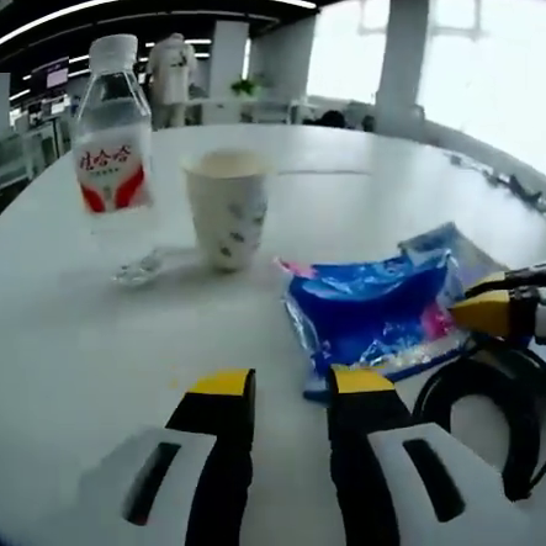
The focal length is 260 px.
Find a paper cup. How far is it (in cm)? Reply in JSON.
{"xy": [227, 195], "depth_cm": 15.8}
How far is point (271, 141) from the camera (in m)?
0.647
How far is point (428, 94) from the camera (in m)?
2.000
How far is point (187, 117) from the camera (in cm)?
264.4
